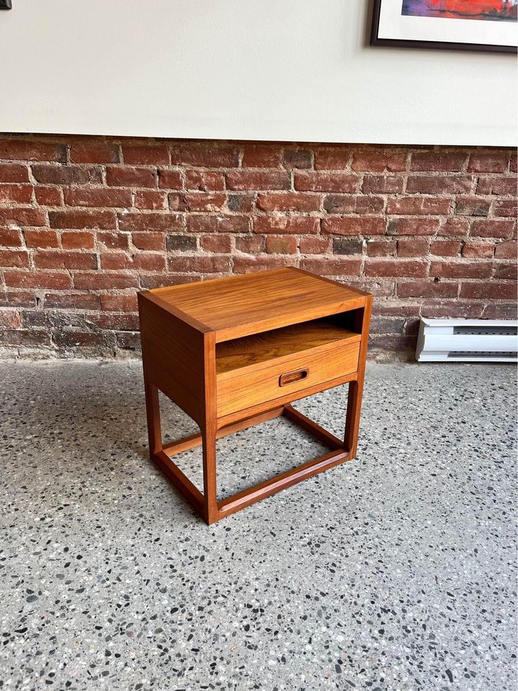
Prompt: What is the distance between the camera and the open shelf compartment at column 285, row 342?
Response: Close to 159.0 centimetres.

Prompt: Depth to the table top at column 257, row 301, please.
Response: That's 156.4 centimetres.

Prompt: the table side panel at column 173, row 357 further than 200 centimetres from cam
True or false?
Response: False.

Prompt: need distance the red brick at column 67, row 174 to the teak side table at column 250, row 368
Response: Around 91.4 centimetres, point to point.

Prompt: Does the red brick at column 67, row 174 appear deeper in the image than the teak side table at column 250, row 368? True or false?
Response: True.

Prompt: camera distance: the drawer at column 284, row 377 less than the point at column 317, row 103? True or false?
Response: True.

